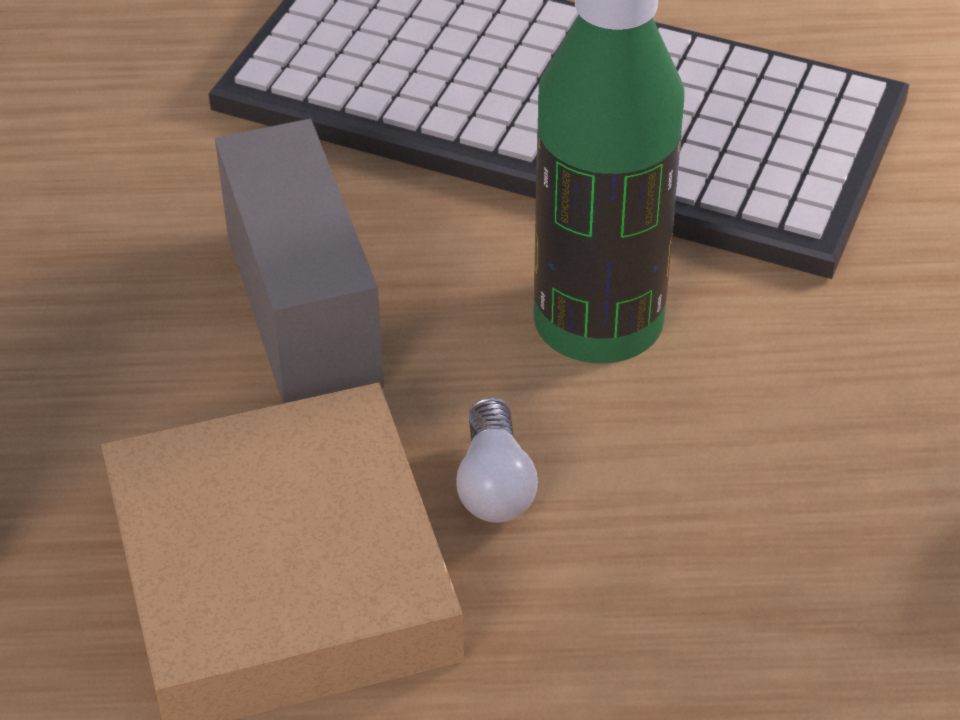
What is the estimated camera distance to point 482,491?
73.3cm

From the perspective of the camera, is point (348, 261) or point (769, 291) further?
point (769, 291)

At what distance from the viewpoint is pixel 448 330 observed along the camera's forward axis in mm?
824

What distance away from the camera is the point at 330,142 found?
90.5 centimetres

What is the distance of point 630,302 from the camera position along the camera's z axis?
787mm

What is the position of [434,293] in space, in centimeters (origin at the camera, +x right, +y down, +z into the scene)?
(-2.0, -2.9, 83.9)

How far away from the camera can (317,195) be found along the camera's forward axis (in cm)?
79.7

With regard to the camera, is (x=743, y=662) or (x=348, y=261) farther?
(x=348, y=261)

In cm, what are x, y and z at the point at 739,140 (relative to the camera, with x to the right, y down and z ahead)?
(11.7, -9.9, 88.1)

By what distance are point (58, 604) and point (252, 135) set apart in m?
0.217

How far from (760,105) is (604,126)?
20.2cm

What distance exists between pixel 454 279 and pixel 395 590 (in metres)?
0.192

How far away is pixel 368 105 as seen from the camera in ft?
2.952

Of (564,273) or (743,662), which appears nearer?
(743,662)

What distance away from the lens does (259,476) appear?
0.730m

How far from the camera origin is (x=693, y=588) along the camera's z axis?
0.731m

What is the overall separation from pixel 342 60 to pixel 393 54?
0.080 ft
